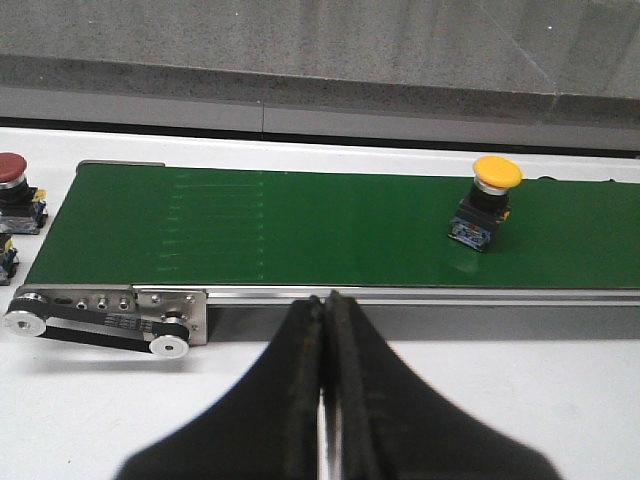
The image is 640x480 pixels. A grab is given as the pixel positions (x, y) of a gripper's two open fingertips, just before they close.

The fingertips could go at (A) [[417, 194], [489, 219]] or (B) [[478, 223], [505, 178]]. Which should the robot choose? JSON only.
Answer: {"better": "B", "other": "slips"}

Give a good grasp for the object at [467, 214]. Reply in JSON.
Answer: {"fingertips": [[451, 186], [522, 211]]}

